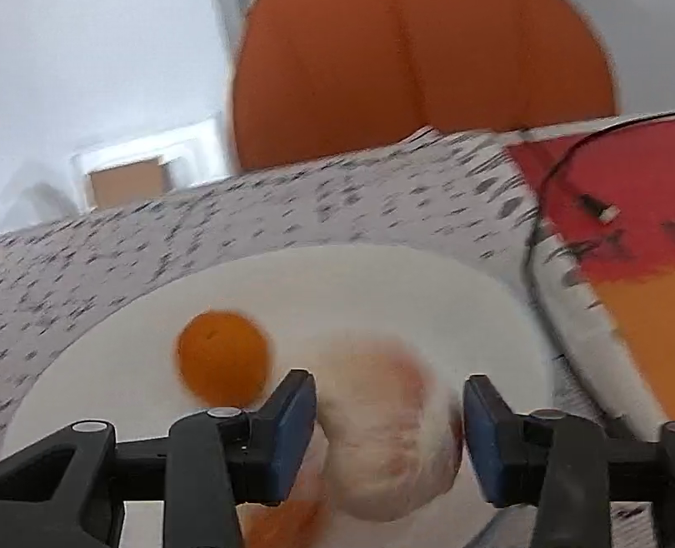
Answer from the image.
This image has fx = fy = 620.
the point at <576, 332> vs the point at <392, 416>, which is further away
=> The point at <576, 332>
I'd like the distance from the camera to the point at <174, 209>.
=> 0.50 m
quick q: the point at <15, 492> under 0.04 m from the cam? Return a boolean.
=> False
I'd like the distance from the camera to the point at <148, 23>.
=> 1.58 m
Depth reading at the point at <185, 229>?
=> 0.44 m
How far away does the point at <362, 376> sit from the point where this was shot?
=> 0.14 m
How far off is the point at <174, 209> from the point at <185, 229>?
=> 0.06 m
